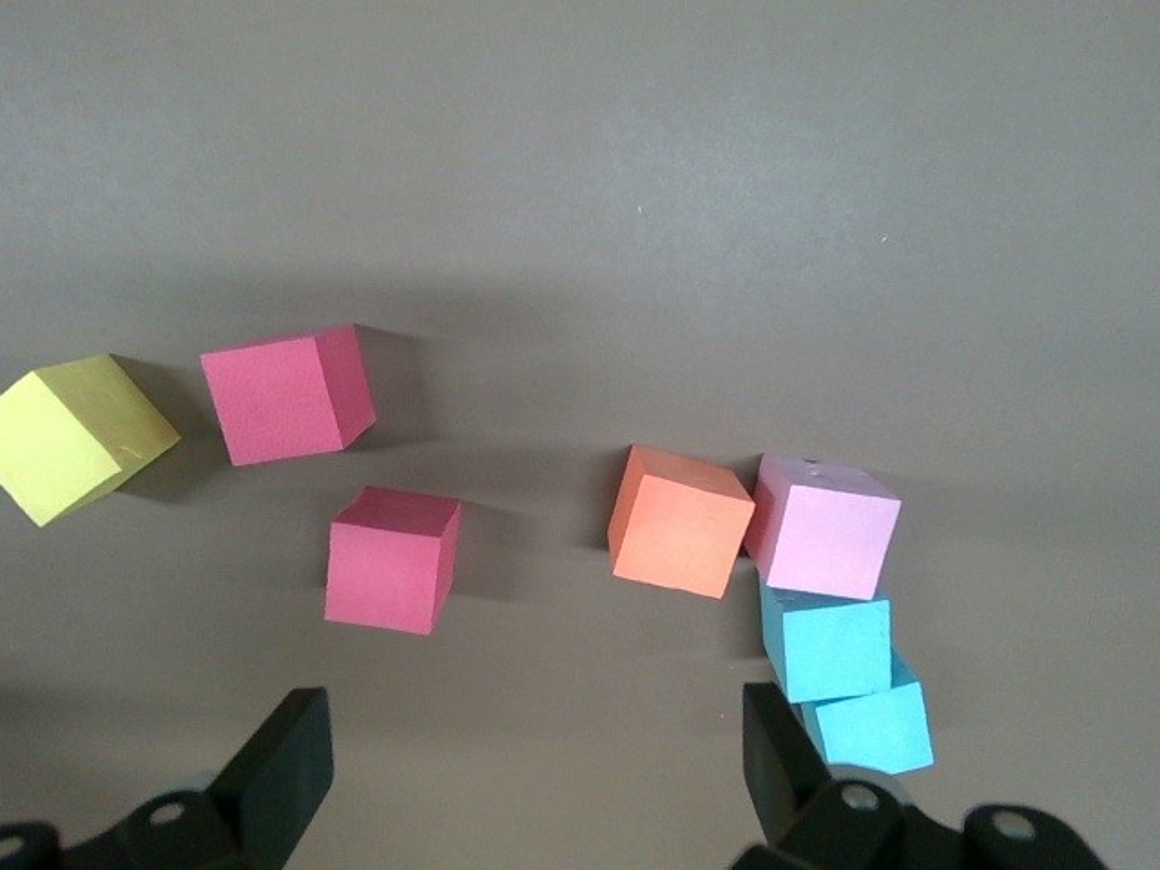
Told to pick the object farther right in the photo, which should the robot choose: the yellow block at (x=82, y=430) or the pink cube at (x=292, y=394)? the pink cube
The yellow block at (x=82, y=430) would end up on which side, left or right, if the picture were turned through 180°? right
To turn away from the pink cube at (x=292, y=394), should the wrist camera pan left or right? right
